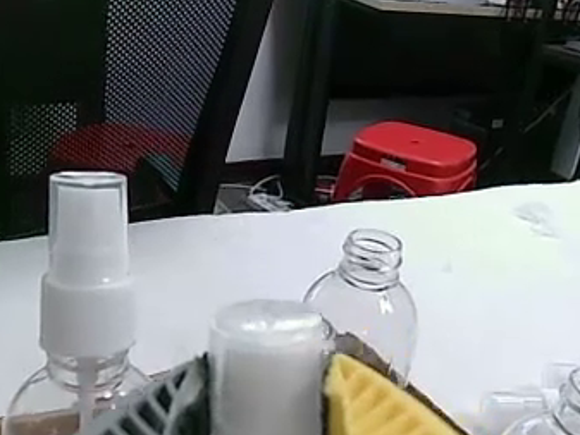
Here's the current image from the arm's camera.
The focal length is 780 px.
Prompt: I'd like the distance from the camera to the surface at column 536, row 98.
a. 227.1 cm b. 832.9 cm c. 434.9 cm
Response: a

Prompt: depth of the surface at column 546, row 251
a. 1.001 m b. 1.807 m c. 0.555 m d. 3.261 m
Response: c

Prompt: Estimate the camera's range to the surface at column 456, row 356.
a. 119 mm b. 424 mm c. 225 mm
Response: b

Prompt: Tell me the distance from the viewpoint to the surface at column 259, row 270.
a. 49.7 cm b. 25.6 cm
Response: a

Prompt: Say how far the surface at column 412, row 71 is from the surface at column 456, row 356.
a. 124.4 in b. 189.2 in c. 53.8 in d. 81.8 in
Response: d

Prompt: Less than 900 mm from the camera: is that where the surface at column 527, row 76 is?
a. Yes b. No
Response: b

